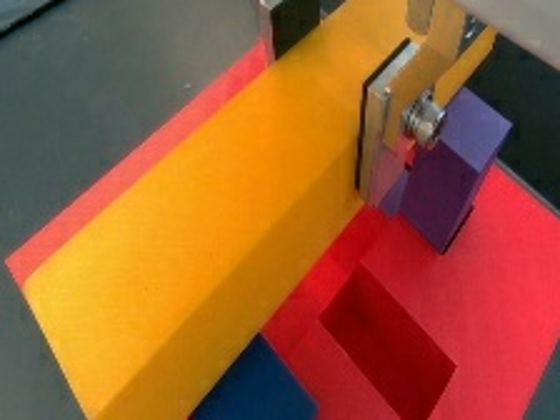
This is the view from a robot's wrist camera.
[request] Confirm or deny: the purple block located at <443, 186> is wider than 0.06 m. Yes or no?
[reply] no
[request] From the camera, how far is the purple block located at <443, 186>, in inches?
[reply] 7.4 in
